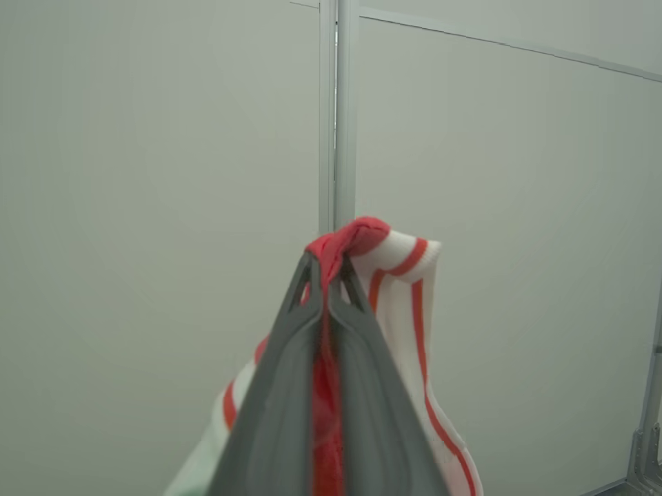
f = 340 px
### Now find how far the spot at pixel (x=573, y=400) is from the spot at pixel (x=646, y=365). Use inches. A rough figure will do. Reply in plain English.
The distance is about 10 inches.

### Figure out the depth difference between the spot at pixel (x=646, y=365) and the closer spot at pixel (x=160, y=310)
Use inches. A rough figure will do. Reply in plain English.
Roughly 13 inches farther from the camera.

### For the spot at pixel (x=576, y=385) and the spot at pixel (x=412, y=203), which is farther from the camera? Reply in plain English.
The spot at pixel (x=576, y=385).

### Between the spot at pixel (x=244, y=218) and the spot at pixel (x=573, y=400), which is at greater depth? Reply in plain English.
Farther: the spot at pixel (x=573, y=400)

